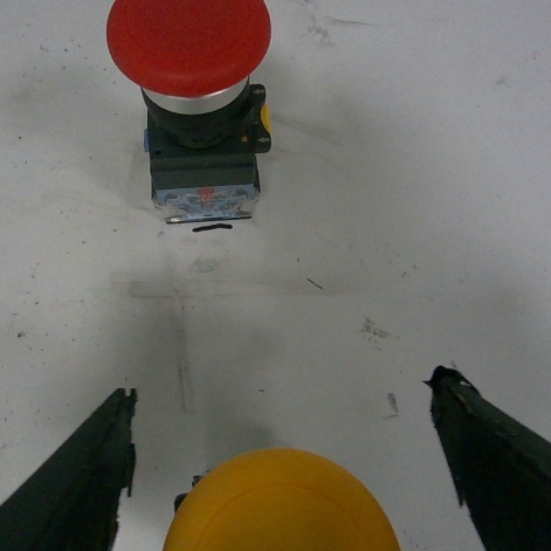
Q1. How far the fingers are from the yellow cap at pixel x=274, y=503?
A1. Around 0.029 m to the yellow cap at pixel x=274, y=503.

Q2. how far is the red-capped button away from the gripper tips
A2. Roughly 0.081 m.

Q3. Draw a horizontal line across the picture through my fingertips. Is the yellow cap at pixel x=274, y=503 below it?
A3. Yes.

